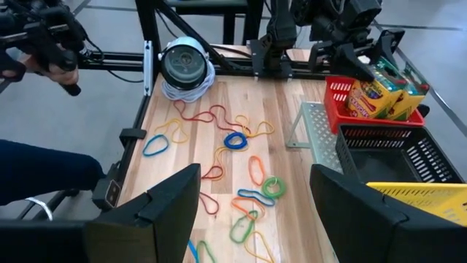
- The red basket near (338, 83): nearer than 30 cm to the end effector's fingertips? Write 1 for yes and 0 for no.
- 0
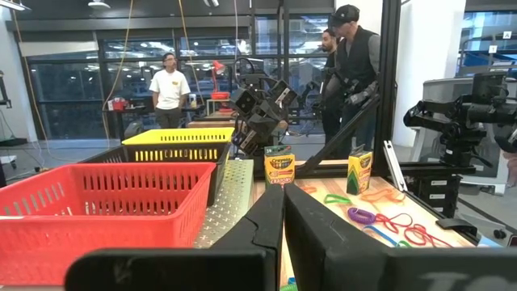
- The black basket near (212, 152): nearer than 20 cm to the end effector's fingertips? Write 1 for yes and 0 for no.
- 0
